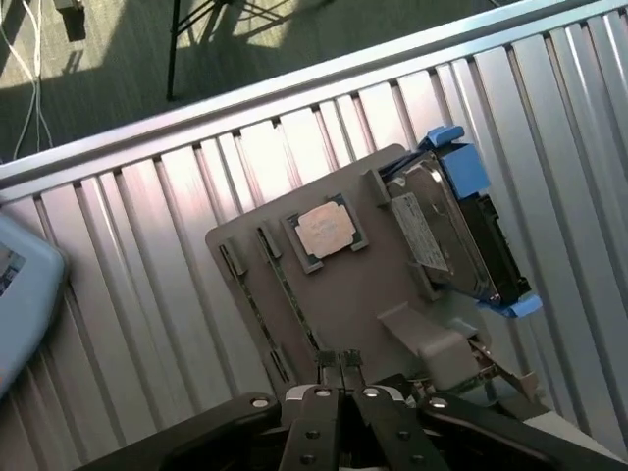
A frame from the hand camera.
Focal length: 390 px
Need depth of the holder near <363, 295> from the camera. 0.365 m.
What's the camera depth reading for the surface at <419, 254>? 0.326 m.
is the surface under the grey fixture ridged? yes, it's ridged metal
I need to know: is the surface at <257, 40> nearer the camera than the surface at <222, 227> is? No.
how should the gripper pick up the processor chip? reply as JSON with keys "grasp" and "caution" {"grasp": "hold it by two opposite edges and lift straight up out of its corner supports", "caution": "use light force and don't touch the contacts on the underside"}
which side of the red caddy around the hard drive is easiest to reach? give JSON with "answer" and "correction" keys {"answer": null, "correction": "the caddy parts on the hard drive are blue, not red"}
